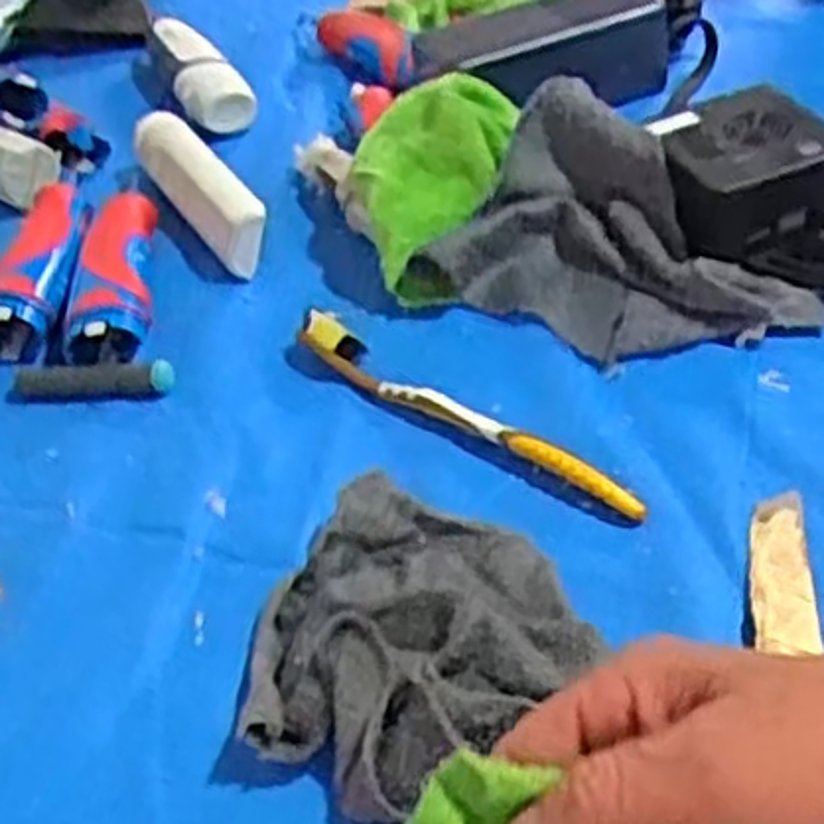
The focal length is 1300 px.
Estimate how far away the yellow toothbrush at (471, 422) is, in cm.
51.5
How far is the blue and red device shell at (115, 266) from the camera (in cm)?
59.6
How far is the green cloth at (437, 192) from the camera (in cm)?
59.6
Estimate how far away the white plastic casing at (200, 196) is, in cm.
64.7
